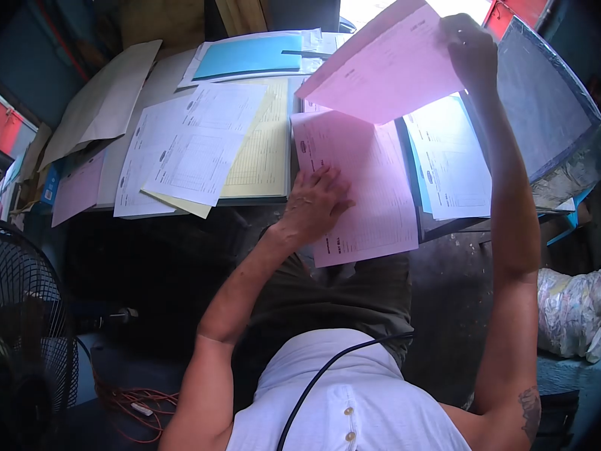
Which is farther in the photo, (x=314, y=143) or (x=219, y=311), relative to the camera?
(x=314, y=143)

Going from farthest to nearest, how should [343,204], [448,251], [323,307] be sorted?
1. [448,251]
2. [323,307]
3. [343,204]

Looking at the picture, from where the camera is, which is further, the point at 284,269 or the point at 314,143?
the point at 284,269

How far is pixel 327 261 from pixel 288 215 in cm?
11.6

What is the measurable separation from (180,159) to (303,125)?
0.296m

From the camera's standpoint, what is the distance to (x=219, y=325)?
322 millimetres

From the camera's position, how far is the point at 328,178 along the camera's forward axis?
15.85 inches

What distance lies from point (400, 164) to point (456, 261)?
996 millimetres

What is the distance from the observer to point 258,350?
1.568 ft

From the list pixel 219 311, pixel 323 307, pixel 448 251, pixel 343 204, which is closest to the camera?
pixel 219 311

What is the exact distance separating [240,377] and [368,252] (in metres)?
0.399

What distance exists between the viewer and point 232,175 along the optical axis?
45.3cm

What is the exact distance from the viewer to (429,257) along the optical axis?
3.641 ft

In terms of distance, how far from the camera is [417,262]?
1.113m

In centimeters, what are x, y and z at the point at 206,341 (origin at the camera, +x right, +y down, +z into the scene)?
(-14.6, 18.1, 30.4)

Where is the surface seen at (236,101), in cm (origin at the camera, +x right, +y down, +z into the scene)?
(-16.2, -31.9, 51.2)

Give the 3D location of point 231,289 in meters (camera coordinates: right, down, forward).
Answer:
(-0.108, 0.101, 0.343)

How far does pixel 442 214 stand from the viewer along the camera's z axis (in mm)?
410

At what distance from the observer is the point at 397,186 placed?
432mm

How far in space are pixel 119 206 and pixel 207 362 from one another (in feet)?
1.468

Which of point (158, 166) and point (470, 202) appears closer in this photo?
point (470, 202)

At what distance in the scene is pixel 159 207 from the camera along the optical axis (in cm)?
43.9

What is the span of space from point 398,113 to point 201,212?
1.463ft
